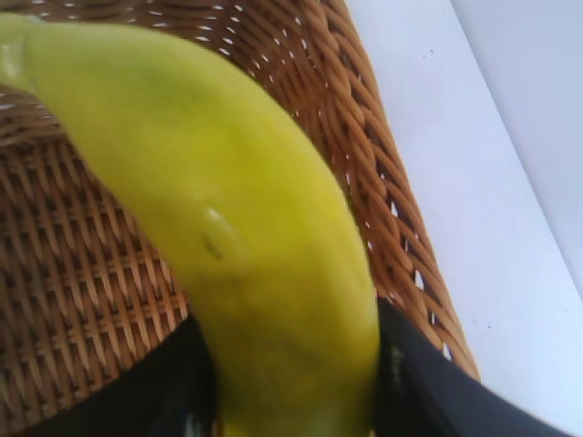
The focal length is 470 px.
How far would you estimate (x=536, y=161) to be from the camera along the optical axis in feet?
0.93

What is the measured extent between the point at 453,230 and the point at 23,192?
0.675 ft

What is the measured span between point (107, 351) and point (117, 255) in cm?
3.6

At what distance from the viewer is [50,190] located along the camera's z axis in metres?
0.18

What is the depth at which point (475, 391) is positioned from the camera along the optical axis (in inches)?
3.09

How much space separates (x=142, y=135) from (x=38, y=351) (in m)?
0.13

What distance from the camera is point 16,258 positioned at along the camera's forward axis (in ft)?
0.56

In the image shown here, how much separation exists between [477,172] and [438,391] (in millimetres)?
214

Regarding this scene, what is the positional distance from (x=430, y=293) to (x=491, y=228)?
13.2 cm

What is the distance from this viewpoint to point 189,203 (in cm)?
8.1

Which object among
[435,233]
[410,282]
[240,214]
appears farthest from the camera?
[435,233]

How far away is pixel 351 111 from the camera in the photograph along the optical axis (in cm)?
15.8

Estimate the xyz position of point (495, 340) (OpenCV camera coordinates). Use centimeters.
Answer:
(10.7, 7.1, 25.1)

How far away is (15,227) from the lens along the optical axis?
0.570 feet

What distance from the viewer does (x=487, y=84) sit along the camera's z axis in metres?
0.28

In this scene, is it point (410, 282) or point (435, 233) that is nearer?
point (410, 282)

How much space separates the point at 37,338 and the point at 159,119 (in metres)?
0.13

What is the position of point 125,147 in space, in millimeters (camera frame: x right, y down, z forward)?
(-30, -11, 82)

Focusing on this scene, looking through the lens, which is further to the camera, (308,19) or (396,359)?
(308,19)

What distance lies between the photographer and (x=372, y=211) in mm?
160

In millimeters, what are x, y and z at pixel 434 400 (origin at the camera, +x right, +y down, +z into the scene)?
(22, 31, 75)

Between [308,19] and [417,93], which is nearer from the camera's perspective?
[308,19]

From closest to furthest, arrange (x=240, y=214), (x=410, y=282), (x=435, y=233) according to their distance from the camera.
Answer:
(x=240, y=214), (x=410, y=282), (x=435, y=233)
